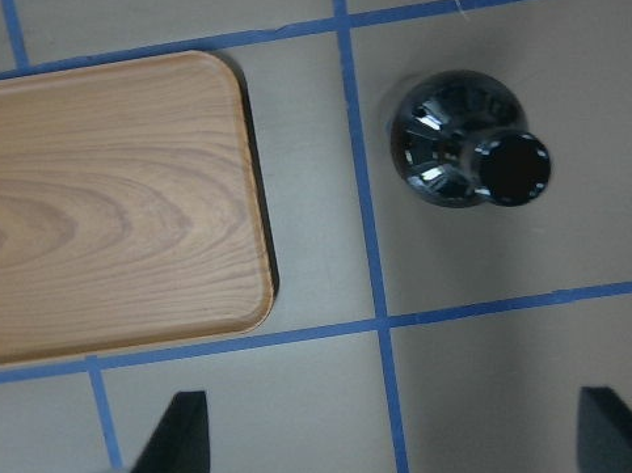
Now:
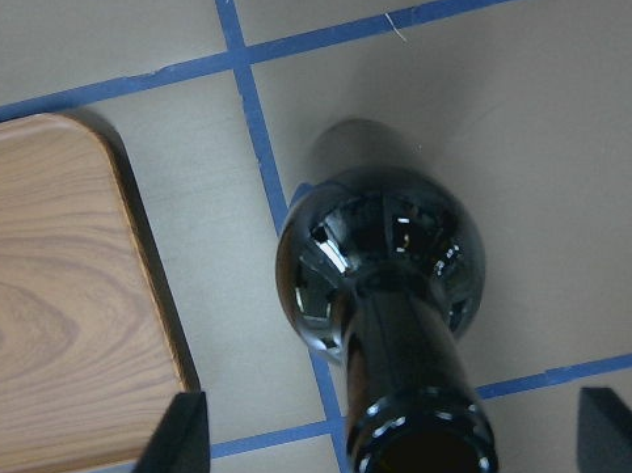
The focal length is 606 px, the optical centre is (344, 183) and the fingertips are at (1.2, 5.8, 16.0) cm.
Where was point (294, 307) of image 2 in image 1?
[404, 163]
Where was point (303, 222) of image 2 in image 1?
[406, 112]
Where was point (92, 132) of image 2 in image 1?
[228, 68]
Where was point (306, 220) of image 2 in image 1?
[408, 110]
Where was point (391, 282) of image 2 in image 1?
[478, 125]
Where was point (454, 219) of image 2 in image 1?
[515, 109]
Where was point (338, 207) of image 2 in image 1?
[433, 95]
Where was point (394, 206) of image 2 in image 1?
[474, 91]
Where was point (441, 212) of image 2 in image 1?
[507, 103]
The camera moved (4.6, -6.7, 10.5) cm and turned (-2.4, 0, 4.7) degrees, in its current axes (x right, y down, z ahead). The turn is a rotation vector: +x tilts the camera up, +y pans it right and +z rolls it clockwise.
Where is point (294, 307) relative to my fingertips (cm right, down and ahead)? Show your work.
In image 1: (404, 163)
Lens distortion: small
Without the rotation = (404, 163) rotated by (2.4, 0, -4.7) degrees = (401, 133)
Shift in y = 133 - 307 = -174 px
Pixels from centre = 133 - 183 = -50 px
Depth = (focal length × move down - pixels from centre × move ahead) / shift = (606 × (-6.7) - (-50) × 10.5) / (-174) = (-4060.2 - (-525)) / (-174) = -3535.2 / (-174) = 20.3 cm
Right of the camera = (x - centre x) × depth / focal length = (294 - 344) × 20.3 / 606 = -1.7 cm
Down from the camera = (y - centre y) × depth / focal length = (307 - 183) × 20.3 / 606 = 4.2 cm
Offset = (right, down, depth) - fingertips = (-1.7, 4.2, 20.3) - (1.2, 5.8, 16.0) = (-2.9, -1.6, 4.3) cm
Would the fingertips close on that exact spot? no
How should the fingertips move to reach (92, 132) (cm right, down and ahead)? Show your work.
In image 1: (228, 68)
Lens distortion: small
Without the rotation = (228, 68) rotated by (2.4, 0, -4.7) degrees = (217, 52)
Shift in x = 217 - 92 = 125 px
Pixels from centre = 217 - 344 = -127 px
Depth = (focal length × move right - pixels from centre × move ahead) / shift = (606 × 4.6 - (-127) × 10.5) / 125 = (2787.6 - (-1333.5)) / 125 = 4121.1 / 125 = 33.0 cm
Right of the camera = (x - centre x) × depth / focal length = (92 - 344) × 33.0 / 606 = -13.7 cm
Down from the camera = (y - centre y) × depth / focal length = (132 - 183) × 33.0 / 606 = -2.8 cm
Offset = (right, down, depth) - fingertips = (-13.7, -2.8, 33.0) - (1.2, 5.8, 16.0) = (-14.9, -8.6, 17.0) cm
Would the fingertips close on that exact spot? no
